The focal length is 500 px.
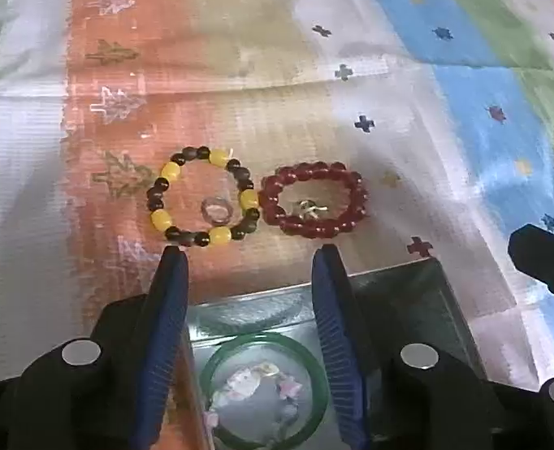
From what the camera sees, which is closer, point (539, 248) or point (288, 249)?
point (539, 248)

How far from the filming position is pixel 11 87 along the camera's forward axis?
13.39 inches

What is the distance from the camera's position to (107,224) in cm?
30.5

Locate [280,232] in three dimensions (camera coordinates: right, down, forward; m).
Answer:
(0.002, 0.005, 0.333)

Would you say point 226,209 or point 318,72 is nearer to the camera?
point 226,209

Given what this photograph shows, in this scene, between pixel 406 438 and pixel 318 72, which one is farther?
pixel 318 72

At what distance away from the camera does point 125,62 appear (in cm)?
37.8

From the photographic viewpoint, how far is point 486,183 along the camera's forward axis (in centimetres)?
38.4

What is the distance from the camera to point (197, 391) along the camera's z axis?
211mm

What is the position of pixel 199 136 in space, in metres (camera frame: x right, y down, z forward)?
(-0.056, -0.064, 0.356)

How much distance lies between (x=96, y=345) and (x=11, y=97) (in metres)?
0.324

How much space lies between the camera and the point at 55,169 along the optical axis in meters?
0.316

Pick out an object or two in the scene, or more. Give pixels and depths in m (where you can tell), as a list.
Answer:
- yellow-and-dark bracelet [204,195]
- tin [411,296]: 0.281 m
- red bracelet [312,196]
- pale bead bracelet [250,384]

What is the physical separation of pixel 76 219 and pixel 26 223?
34 mm

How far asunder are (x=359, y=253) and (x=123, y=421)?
0.904 ft

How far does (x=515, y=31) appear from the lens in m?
0.514

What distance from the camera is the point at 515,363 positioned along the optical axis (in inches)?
11.77

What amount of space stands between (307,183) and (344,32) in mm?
181
